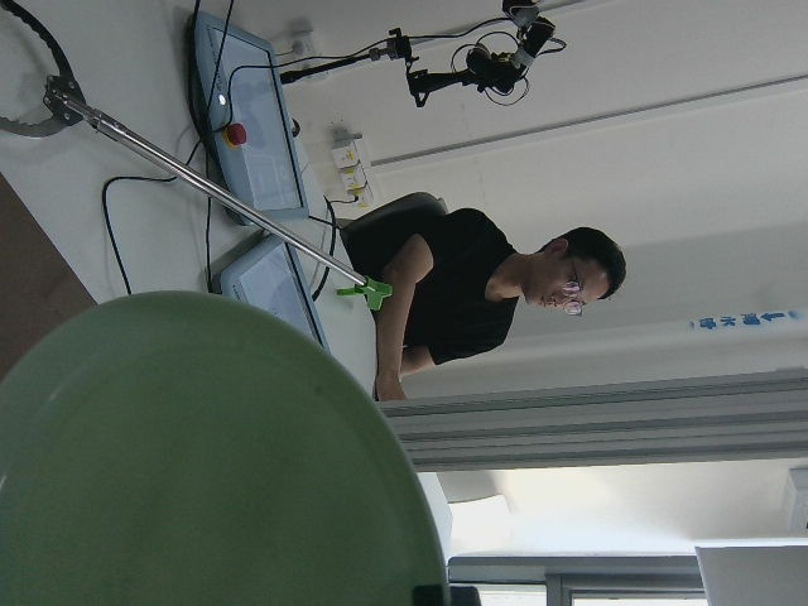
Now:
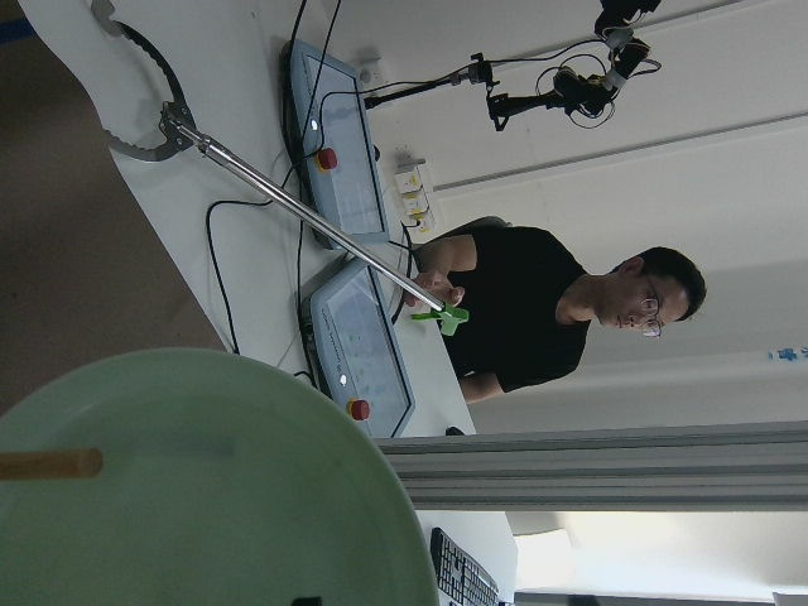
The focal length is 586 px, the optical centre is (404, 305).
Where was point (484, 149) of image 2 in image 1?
[420, 125]
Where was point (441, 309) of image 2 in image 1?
[363, 284]
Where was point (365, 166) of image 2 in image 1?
[281, 141]
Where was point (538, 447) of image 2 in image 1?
[417, 412]
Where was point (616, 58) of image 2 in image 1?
[524, 37]
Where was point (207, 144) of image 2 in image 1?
[99, 119]
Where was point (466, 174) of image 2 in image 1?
[403, 150]
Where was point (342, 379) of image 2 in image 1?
hidden
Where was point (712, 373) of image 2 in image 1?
[639, 342]
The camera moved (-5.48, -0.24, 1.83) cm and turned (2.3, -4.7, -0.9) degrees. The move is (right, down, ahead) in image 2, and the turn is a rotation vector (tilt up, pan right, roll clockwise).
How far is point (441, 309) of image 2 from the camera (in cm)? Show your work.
Match in image 1: (363, 284)
Lens distortion: small
With the camera's turn undone = (363, 284) rotated by (-2.3, 4.7, 0.9) degrees = (411, 307)
Disparity in x = 411 - 441 = -30 px
Pixels from centre = 411 - 404 = 7 px
Depth = (focal length * move right - pixels from centre * move ahead) / disparity = (586 * (-5.48) - 7 * 1.83) / (-30) = (-3211.28 - 12.81) / (-30) = -3224.09 / (-30) = 107.5 cm
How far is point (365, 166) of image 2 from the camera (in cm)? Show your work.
Match in image 1: (281, 141)
Lens distortion: small
With the camera's turn undone = (281, 141) rotated by (-2.3, 4.7, 0.9) degrees = (334, 167)
Disparity in x = 334 - 365 = -31 px
Pixels from centre = 334 - 404 = -70 px
Depth = (focal length * move right - pixels from centre * move ahead) / disparity = (586 * (-5.48) - (-70) * 1.83) / (-31) = (-3211.28 - (-128.1)) / (-31) = -3083.18 / (-31) = 99.5 cm
